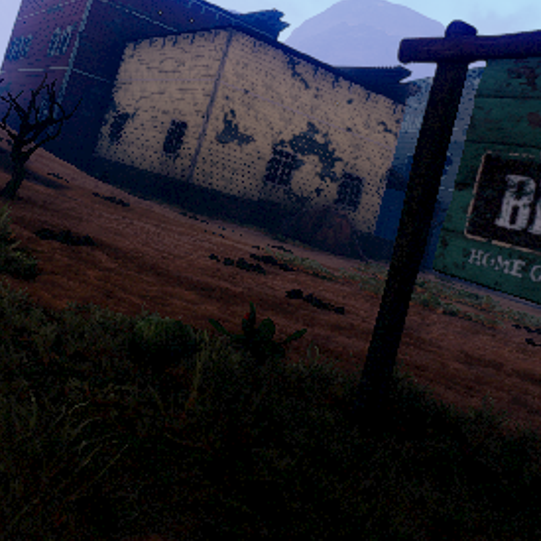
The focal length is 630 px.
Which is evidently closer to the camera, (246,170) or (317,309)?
(317,309)

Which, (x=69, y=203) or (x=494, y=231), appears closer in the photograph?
(x=494, y=231)

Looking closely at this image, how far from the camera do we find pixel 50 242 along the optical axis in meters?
6.42

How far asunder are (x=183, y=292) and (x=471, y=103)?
37941 mm

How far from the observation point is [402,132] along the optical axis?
47.3m

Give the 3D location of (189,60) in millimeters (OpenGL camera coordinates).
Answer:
(-3313, 8654, -24703)

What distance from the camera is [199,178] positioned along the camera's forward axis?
23.4 metres

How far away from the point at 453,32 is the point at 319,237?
20202 mm

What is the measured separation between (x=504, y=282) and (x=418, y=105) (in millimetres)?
45613

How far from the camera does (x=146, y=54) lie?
28.2m

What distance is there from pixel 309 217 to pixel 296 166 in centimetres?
290

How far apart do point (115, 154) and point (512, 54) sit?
27466 mm

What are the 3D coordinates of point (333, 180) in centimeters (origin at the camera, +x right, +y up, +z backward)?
(269, 399, -2735)

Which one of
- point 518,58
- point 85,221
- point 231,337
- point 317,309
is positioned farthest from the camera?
point 85,221

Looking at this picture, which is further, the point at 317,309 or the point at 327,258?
the point at 327,258

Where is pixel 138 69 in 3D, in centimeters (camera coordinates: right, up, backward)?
(-631, 955, -2854)

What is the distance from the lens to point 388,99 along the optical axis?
1107 inches

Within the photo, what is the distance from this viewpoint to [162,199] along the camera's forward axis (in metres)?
23.7

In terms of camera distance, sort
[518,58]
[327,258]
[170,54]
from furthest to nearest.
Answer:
[170,54] → [327,258] → [518,58]

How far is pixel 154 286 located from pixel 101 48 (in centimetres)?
2883

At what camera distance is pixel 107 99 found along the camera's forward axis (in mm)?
31945

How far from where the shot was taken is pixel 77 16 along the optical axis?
30811 mm

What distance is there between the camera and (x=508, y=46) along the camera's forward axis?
3152mm
